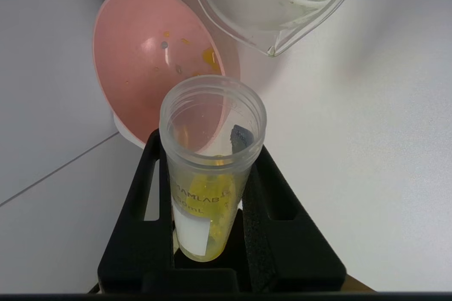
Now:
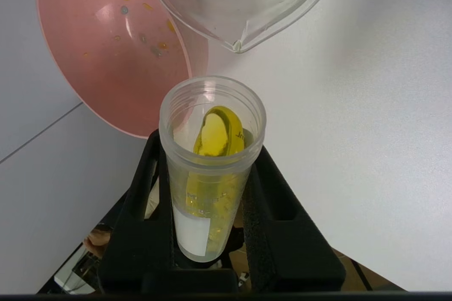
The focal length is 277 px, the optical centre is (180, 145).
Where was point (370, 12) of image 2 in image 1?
[391, 36]
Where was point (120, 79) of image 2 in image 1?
[156, 105]
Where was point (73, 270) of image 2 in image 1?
out of view
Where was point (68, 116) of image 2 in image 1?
[102, 146]
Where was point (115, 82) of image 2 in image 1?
[152, 108]
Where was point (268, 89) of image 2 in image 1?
[297, 113]
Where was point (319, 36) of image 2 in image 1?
[343, 60]
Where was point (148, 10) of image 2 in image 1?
[186, 45]
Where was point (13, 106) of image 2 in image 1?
[56, 131]
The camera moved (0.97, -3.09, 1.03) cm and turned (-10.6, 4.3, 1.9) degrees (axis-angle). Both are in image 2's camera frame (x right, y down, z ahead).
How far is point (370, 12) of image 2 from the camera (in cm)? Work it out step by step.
Match in image 1: (391, 36)
Lens distortion: small
With the camera's turn undone = (391, 36) rotated by (10.6, -4.3, -1.9) degrees = (373, -28)
Disparity in y = -28 - 12 = -40 px
Pixels from centre = -28 - 145 = -173 px
Depth = (focal length * move down - pixels from centre * move ahead) / disparity = (277 * (-3.09) - (-173) * 1.03) / (-40) = (-855.93 - (-178.19)) / (-40) = -677.74 / (-40) = 16.9 cm
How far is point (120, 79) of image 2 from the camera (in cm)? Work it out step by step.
Match in image 1: (156, 105)
Lens distortion: small
With the camera's turn undone = (156, 105) rotated by (10.6, -4.3, -1.9) degrees = (131, 51)
Disparity in y = 51 - 79 = -28 px
Pixels from centre = 51 - 145 = -94 px
Depth = (focal length * move down - pixels from centre * move ahead) / disparity = (277 * (-3.09) - (-94) * 1.03) / (-28) = (-855.93 - (-96.82)) / (-28) = -759.11 / (-28) = 27.1 cm
